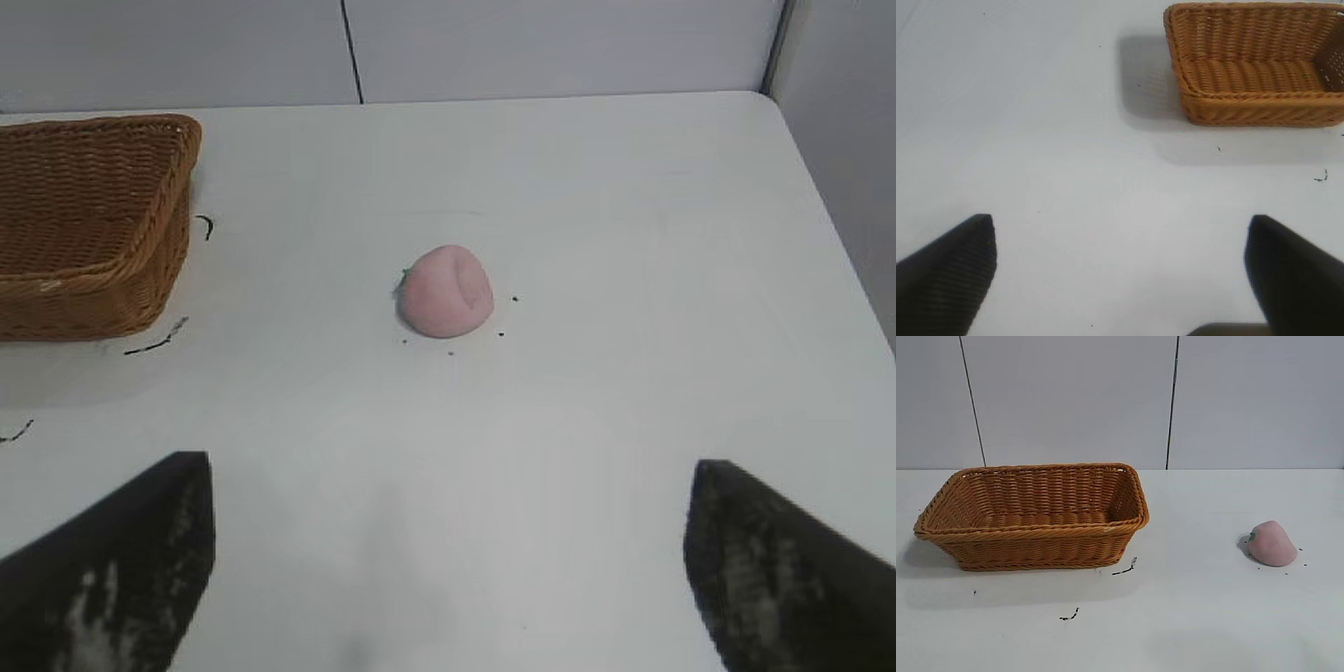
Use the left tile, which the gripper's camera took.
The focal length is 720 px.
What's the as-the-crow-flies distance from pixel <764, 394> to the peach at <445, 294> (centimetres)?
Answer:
20.5 centimeters.
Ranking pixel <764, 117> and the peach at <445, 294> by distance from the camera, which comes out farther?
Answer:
Pixel <764, 117>.
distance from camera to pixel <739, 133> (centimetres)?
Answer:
63.3 centimeters.
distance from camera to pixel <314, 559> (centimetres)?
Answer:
38.1 centimeters.
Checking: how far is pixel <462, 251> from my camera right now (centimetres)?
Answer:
49.2 centimeters.
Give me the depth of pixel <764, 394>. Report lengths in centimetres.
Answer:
43.8 centimeters.
